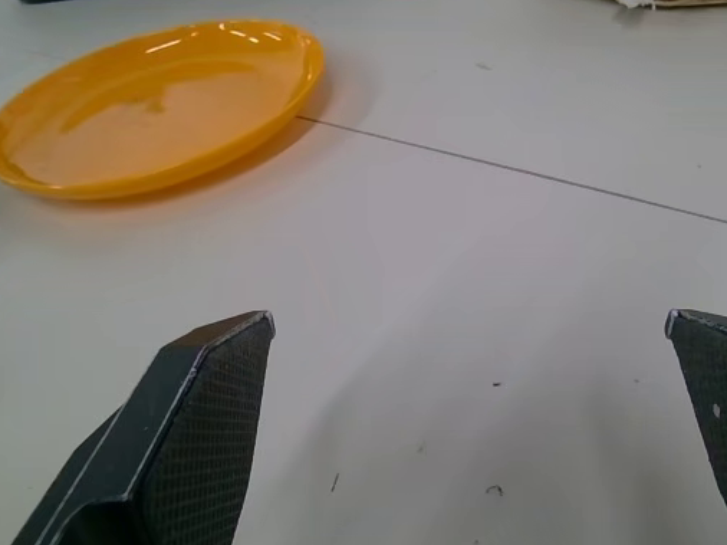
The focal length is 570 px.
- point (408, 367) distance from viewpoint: 18 cm.
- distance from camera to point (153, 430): 6 cm.
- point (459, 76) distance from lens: 33 cm.
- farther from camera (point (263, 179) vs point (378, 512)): Point (263, 179).
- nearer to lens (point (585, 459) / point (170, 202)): Point (585, 459).
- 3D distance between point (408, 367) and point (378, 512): 5 cm.
